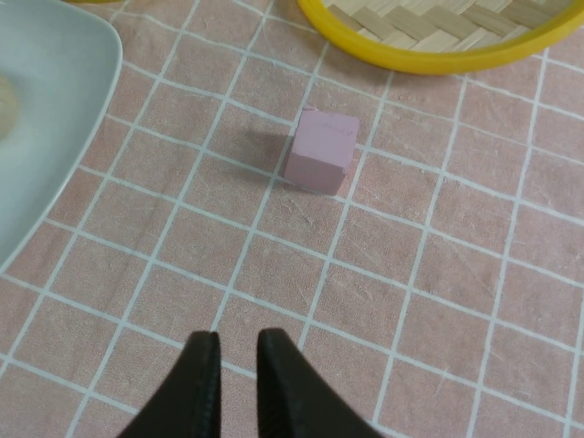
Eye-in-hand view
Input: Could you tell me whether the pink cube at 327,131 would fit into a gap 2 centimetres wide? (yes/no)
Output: No
